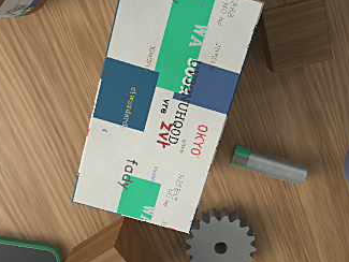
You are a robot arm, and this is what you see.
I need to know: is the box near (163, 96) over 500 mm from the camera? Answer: No.
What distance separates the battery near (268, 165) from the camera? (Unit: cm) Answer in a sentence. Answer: The depth of the battery near (268, 165) is 30.2 cm.
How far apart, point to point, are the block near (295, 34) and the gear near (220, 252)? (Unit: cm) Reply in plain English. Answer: Straight-line distance, the block near (295, 34) to the gear near (220, 252): 15.3 cm.
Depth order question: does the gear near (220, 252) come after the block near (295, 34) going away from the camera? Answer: Yes.
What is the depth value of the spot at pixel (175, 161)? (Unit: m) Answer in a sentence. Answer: The spot at pixel (175, 161) is at a depth of 0.224 m.
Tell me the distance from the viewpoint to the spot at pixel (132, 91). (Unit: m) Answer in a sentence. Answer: From the lens, the spot at pixel (132, 91) is about 0.217 m away.
